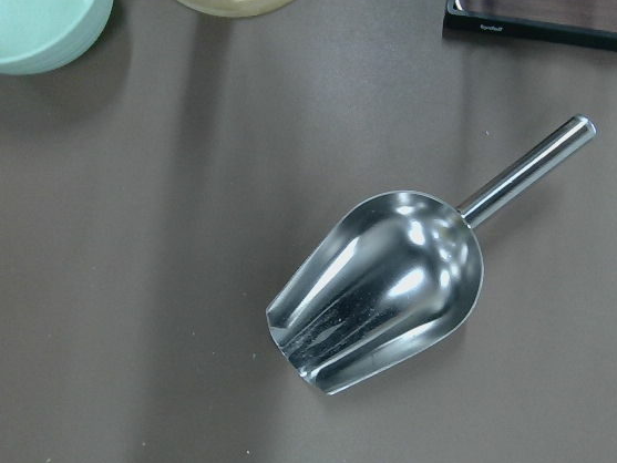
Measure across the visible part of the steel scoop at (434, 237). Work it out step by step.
Physical span ≈ 7.8 cm
Edge pixels: (390, 193), (481, 284)
Span in pixels = √((481 − 390)² + (284 − 193)²) = 129 px
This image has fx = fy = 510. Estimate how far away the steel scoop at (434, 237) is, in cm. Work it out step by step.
Distance from the camera = focal length × physical span / span in pixels = 510 × 7.8 / 129 = 30.8 cm
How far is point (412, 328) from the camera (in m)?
0.32
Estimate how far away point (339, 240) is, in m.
0.32
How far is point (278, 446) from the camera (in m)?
0.34
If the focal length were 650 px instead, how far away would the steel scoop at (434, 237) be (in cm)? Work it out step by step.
Distance from the camera = focal length × physical span / span in pixels = 650 × 7.8 / 129 = 39.3 cm
